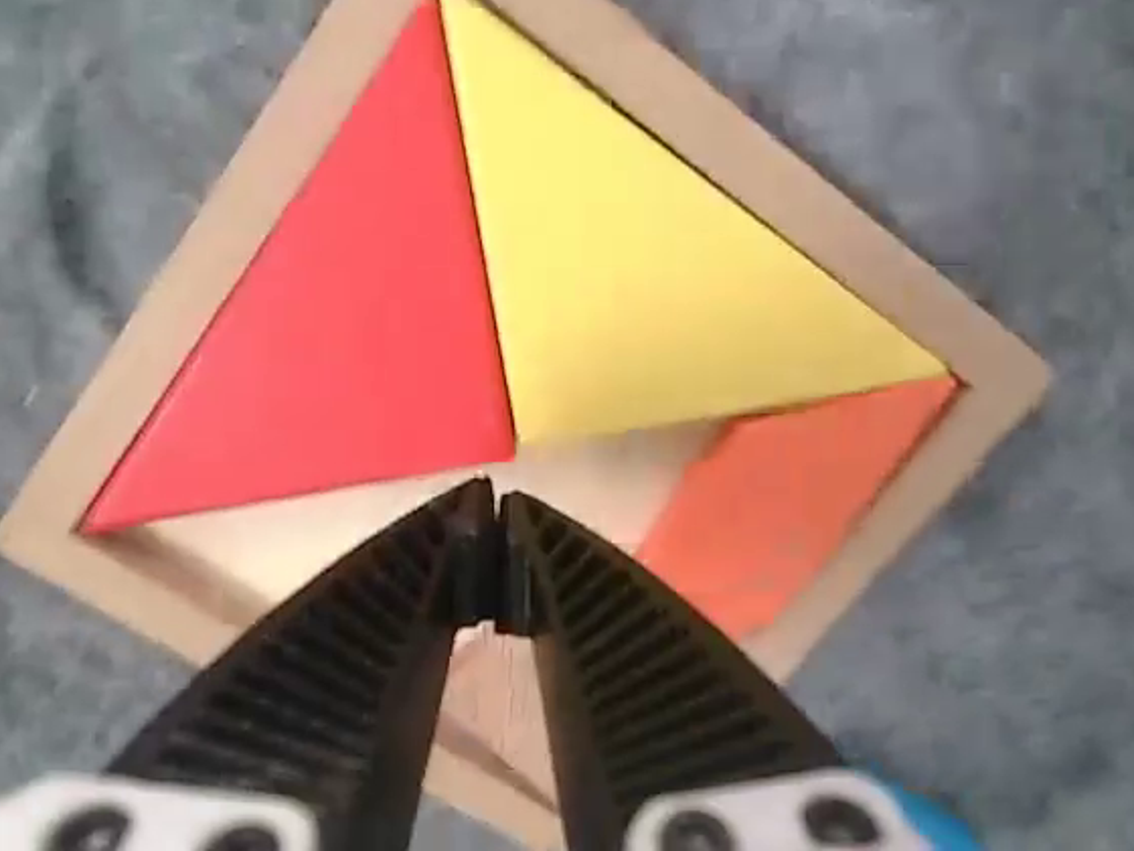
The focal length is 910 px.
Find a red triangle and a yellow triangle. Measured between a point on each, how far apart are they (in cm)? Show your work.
Red triangle: at (347, 365), depth ≈ 13.8 cm
Yellow triangle: at (653, 304), depth ≈ 13.7 cm
Gap across the image ≈ 4.7 cm
Depth gap = 13.8 − 13.7 = 0.1 cm
Distance = √(gap across the image² + depth gap²) = √(4.7² + 0.1²) = 4.7 cm
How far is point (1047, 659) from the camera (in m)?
0.170
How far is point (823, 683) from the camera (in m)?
0.169
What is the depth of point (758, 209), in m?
0.135
